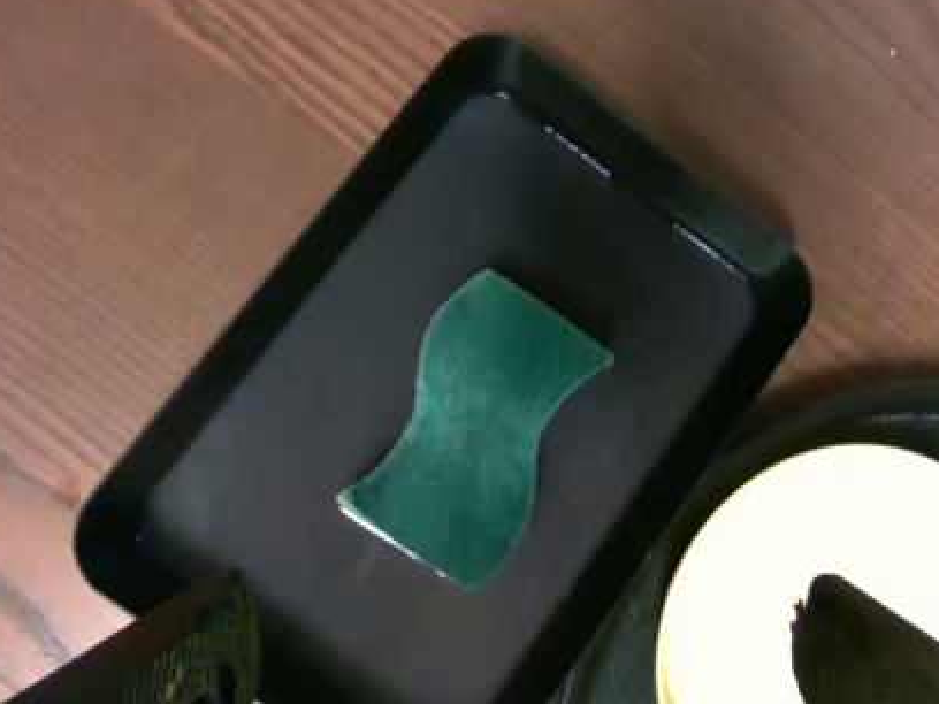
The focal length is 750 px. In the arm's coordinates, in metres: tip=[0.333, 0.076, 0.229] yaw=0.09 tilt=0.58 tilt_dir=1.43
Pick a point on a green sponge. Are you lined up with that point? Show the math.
Green sponge: pixel (443, 500)
Spot straight below the gripper: (446, 486)
Gap right in the image ~ -0.002 m
Gap up in the image ~ -0.006 m
Image right, in the arm's axes = (cos(yaw), sin(yaw)) = (cos(0.09), sin(0.09)) = (0.996, 0.090)
Image up, in the arm's axes = (-sin(yaw), cos(yaw)) = (-0.090, 0.996)
Move = gap right * image right + gap up * image up = -0.002 * (0.996, 0.090) + (-0.006) * (-0.090, 0.996) = (-0.001, -0.006) m
Goal = tip + move = (0.333, 0.076) + (-0.001, -0.006) = (0.332, 0.070) m
Length of the move = sqrt((-0.001)**2 + (-0.006)**2) = 0.006 m
Lined up (within 0.02 m)? 0.006 < 0.02, so yes
